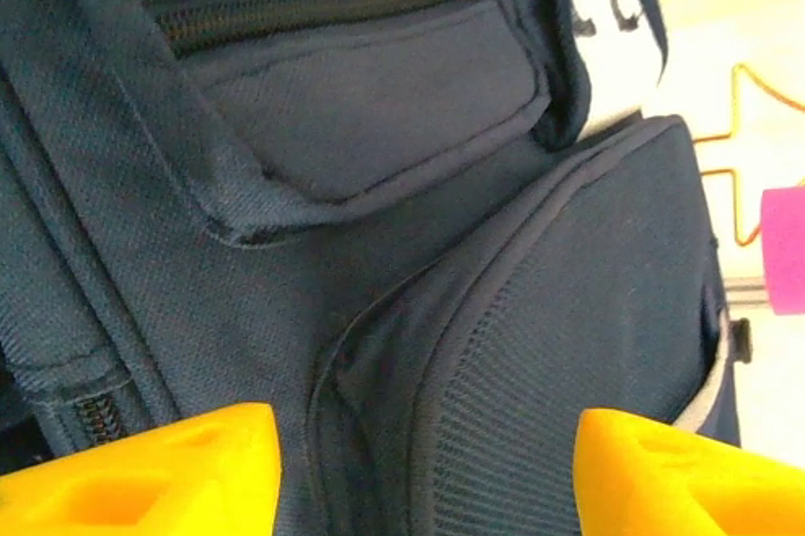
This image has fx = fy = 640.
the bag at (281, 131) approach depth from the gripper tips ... 4.6 cm
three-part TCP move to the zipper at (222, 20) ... left: 3.8 cm, then up: 5.1 cm, then forward: 5.3 cm
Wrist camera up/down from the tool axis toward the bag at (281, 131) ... up
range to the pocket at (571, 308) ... 17.7 cm
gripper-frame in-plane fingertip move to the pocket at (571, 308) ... right: 3.9 cm, then down: 3.1 cm
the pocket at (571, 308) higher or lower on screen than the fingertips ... higher
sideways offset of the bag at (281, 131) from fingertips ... left: 2.8 cm
